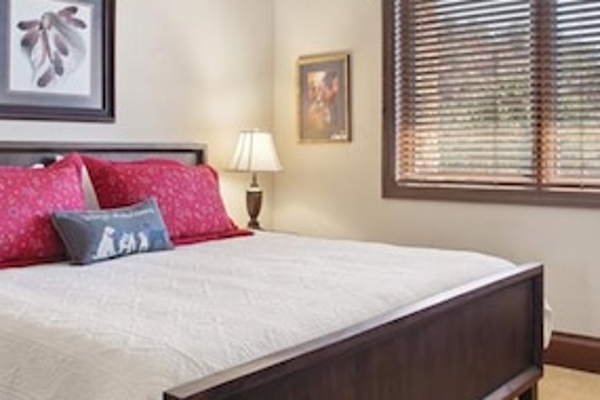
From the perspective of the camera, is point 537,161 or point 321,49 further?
point 321,49

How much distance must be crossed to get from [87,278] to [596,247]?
2440mm

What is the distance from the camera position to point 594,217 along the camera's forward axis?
340cm

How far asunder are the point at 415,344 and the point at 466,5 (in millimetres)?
2353

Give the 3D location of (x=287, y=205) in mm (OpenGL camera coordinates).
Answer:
(-85, -30, -4636)

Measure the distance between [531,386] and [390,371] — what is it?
1.08 m

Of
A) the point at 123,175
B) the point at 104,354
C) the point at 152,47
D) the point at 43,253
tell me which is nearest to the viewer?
the point at 104,354

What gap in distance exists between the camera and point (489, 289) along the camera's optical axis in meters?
2.44

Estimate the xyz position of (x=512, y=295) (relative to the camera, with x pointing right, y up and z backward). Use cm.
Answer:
(82, -36, -267)

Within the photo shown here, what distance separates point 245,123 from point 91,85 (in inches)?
46.5

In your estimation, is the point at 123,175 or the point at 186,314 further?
the point at 123,175

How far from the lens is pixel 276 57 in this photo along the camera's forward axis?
15.2 feet

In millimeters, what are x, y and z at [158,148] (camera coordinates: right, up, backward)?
(-791, 293, -3850)

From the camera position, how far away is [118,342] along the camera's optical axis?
1.56 meters

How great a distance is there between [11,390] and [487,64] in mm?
2927

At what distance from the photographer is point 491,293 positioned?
2492 mm

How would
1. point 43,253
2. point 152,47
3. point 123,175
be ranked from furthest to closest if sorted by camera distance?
point 152,47 > point 123,175 > point 43,253

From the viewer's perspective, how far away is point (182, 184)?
10.9 feet

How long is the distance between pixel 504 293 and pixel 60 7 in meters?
2.49

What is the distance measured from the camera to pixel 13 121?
3258mm

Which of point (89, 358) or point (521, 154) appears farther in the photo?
point (521, 154)

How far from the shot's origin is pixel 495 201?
3.72 m

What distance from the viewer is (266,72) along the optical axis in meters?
4.62
